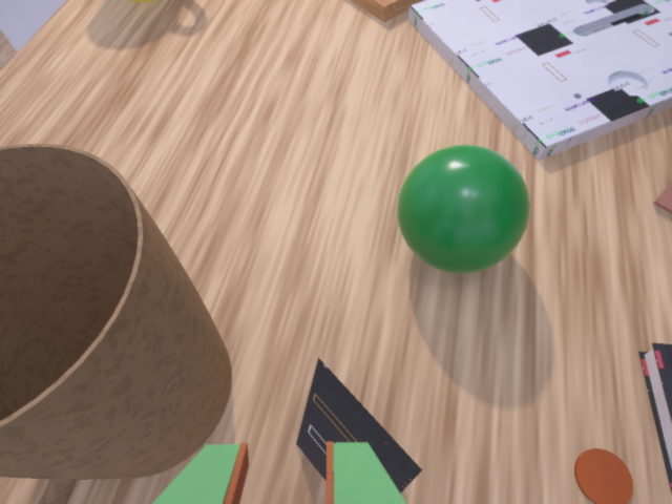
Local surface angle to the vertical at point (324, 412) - 17 deg
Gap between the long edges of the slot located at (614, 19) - 1.2cm
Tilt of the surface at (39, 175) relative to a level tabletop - 89 deg
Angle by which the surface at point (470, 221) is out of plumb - 43 deg
